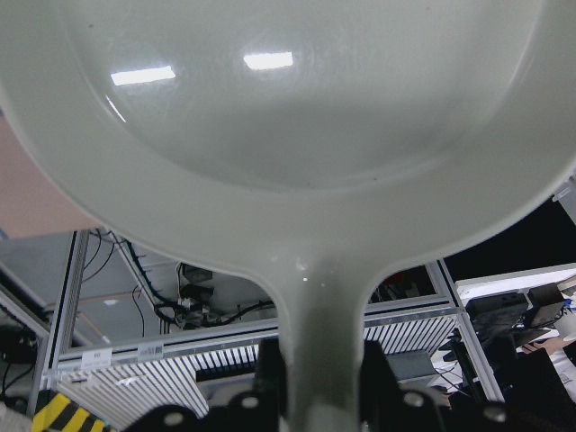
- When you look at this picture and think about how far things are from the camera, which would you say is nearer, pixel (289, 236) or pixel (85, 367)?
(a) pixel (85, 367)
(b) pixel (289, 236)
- b
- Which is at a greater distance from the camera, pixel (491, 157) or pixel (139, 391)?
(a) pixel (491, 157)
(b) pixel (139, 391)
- b
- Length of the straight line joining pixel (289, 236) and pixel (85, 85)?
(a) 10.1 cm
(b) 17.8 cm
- a
